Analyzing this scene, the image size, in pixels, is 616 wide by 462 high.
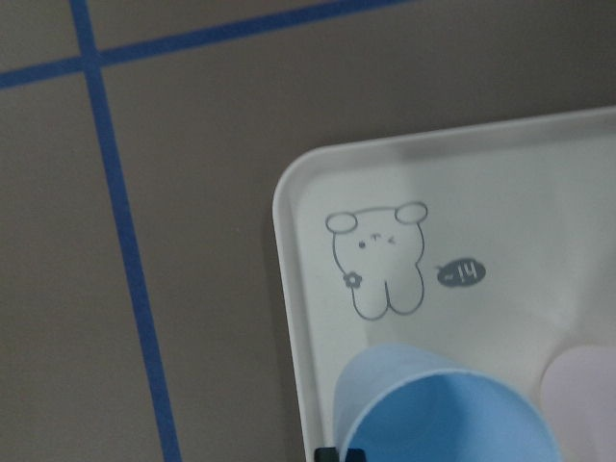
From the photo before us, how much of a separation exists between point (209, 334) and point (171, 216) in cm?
7.3

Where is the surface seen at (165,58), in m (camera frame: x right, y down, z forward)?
(-0.086, -0.105, 0.267)

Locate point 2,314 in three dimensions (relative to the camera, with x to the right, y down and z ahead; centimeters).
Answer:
(-17.9, 4.7, 26.0)

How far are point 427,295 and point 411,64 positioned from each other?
0.138 m

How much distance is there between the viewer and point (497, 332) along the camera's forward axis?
261mm

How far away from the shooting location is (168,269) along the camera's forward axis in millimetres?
262

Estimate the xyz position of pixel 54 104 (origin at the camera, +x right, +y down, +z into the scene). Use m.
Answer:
(-0.151, -0.077, 0.265)

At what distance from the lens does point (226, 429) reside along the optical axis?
25.8 centimetres

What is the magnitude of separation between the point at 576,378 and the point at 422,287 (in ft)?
0.340

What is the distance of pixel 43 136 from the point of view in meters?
0.264

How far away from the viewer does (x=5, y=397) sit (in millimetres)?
258

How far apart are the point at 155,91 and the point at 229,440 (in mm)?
209

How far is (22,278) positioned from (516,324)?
0.290m

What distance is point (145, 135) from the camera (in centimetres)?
26.5

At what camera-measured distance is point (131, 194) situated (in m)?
0.264

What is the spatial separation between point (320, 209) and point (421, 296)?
0.078 meters

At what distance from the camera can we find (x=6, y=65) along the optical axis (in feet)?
0.871

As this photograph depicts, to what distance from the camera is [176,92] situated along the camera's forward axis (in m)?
0.266
